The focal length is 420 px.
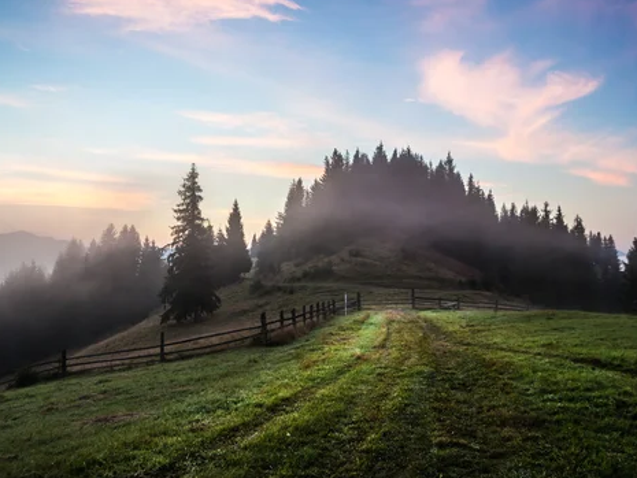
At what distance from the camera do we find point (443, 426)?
9987mm

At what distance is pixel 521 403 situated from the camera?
1109cm

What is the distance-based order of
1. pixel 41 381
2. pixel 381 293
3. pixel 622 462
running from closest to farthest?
pixel 622 462 → pixel 41 381 → pixel 381 293

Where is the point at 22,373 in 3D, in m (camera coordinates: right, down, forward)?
(-18.44, 8.46, 27.48)

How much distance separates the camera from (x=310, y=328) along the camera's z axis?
1222 inches

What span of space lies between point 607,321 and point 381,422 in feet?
73.6

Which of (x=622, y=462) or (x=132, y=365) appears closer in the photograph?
(x=622, y=462)

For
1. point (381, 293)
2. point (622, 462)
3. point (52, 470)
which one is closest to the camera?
point (622, 462)

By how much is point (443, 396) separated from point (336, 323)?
2018cm

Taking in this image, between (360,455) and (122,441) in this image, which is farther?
(122,441)

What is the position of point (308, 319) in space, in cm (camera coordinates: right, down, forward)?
(-77, 700, 3616)

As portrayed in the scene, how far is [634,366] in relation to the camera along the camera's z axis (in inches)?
538

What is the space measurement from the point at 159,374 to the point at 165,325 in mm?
37512

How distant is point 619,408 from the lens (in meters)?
10.1

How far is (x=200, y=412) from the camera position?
12.7 meters

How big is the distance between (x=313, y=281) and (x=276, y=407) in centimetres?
6773

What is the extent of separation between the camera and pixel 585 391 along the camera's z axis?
37.7ft

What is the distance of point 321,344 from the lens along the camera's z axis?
23.5m

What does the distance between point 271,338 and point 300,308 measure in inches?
1026

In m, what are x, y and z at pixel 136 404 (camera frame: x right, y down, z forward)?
(-6.53, 6.00, 15.58)

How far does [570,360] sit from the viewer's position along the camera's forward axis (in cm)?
1534

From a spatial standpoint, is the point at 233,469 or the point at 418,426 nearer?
the point at 233,469

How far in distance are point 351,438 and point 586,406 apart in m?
6.18
